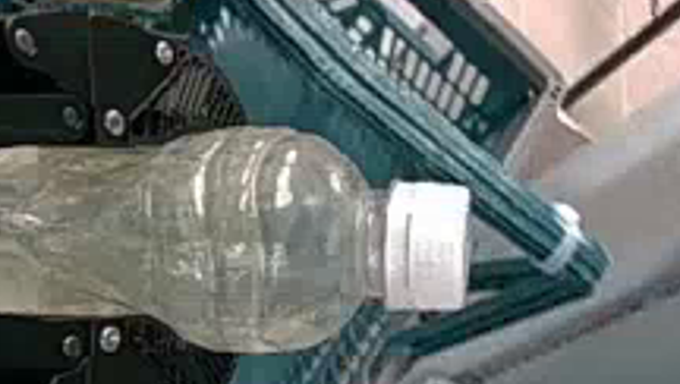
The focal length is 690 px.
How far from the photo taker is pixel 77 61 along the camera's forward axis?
0.140 m

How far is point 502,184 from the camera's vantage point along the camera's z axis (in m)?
0.181

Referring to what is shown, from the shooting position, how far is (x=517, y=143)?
12.53 inches

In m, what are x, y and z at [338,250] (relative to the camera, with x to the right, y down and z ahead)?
(0.000, 0.012, 0.142)

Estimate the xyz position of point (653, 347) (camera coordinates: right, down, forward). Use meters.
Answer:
(0.209, 0.104, 0.426)

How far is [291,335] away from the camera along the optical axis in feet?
0.476

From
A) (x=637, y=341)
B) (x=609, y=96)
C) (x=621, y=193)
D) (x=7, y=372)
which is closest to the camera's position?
(x=7, y=372)

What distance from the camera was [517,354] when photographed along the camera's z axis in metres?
0.467

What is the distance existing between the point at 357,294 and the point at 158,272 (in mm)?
39

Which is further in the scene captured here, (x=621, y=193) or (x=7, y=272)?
(x=621, y=193)

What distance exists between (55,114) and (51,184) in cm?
1.6

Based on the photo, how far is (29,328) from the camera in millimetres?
129

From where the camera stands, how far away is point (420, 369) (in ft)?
1.668

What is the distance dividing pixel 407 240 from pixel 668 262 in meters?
0.270

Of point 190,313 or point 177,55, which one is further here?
point 177,55

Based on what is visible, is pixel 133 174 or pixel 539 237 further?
pixel 539 237

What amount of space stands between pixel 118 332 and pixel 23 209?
30mm

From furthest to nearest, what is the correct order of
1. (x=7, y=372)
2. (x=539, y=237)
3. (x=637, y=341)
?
(x=637, y=341)
(x=539, y=237)
(x=7, y=372)

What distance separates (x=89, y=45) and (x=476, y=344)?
378 mm

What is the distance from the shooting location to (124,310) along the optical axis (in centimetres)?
14.9

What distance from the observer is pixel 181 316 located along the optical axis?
144 millimetres

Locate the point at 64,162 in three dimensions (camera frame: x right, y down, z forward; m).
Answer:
(-0.052, -0.006, 0.145)

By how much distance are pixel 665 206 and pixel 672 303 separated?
0.304ft
